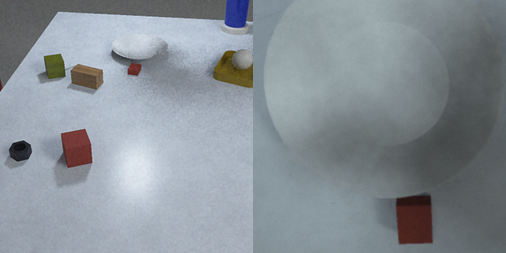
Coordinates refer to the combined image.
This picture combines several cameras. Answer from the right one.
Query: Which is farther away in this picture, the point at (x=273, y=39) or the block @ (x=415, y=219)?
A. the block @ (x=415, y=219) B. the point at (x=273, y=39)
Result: A
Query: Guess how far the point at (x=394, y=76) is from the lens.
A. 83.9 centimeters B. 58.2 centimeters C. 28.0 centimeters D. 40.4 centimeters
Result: C
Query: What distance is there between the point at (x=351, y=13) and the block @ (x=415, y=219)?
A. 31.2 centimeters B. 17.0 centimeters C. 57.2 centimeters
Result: B
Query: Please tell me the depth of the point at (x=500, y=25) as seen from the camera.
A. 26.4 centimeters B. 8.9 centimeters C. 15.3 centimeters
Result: A
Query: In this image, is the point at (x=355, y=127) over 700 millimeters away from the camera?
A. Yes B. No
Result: B
